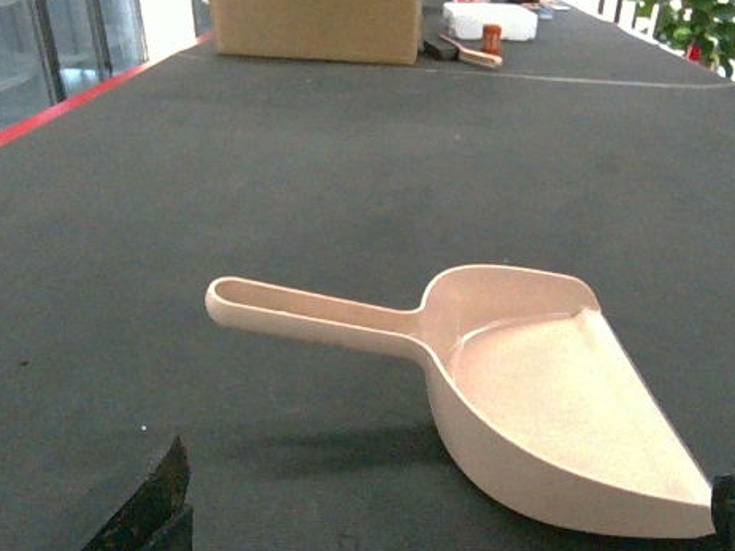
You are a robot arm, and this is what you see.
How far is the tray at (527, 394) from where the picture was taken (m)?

Measured from the camera, the tray at (527, 394) is 0.415 m away.

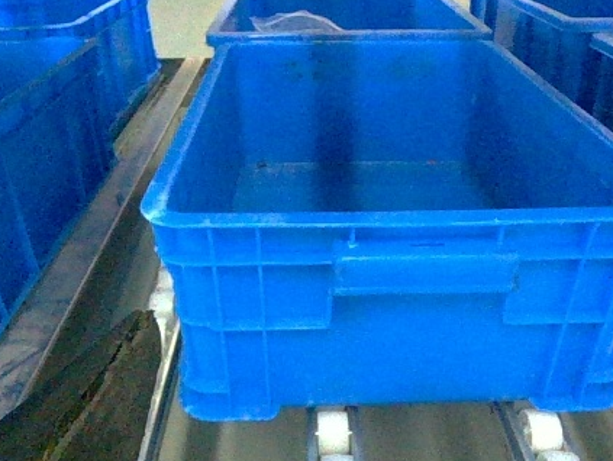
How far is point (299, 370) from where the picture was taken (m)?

Measured from the camera, point (299, 370) is 0.380 m away.

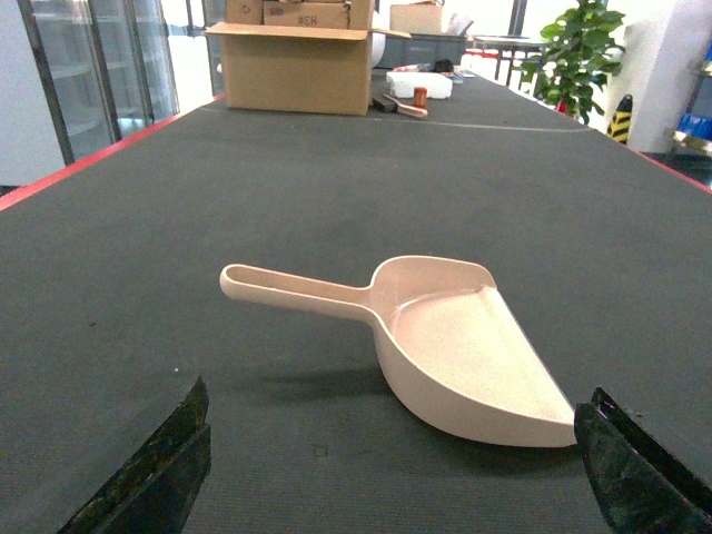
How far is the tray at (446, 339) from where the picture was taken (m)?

Measured from the camera, the tray at (446, 339) is 0.435 m away.

